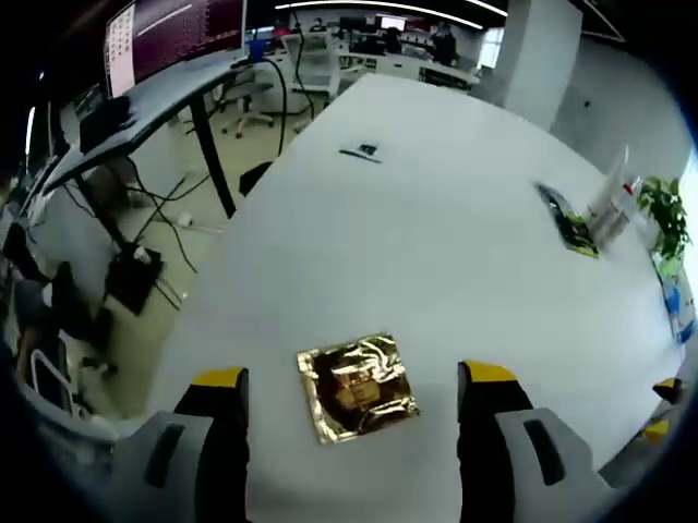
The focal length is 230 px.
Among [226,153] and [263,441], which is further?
[226,153]

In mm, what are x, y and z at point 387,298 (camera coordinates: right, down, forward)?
(25, 27, 166)

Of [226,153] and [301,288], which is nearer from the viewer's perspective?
[301,288]

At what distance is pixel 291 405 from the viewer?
0.119 m

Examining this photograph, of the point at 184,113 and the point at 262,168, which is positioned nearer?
the point at 262,168

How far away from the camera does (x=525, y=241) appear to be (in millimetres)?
213

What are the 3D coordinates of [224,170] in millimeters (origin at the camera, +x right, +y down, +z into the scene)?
(-991, -697, 1477)

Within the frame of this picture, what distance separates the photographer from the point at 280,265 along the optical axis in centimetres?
17.5

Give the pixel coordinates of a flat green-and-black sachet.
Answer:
(569, 221)

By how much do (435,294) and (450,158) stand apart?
0.234 meters

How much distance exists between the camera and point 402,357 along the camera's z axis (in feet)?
0.462

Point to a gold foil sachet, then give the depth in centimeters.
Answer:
(356, 388), 12.7 centimeters

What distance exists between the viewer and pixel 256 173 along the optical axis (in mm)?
954

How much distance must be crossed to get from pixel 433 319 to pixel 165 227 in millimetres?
1640

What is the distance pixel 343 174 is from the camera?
0.248 meters

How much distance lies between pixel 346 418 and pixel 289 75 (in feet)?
6.915

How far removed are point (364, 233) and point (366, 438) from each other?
6.25 inches

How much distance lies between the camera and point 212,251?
17.9 centimetres

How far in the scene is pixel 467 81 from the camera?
156.2cm

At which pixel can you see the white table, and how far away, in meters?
(436, 218), 0.218 meters

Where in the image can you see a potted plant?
(665, 213)
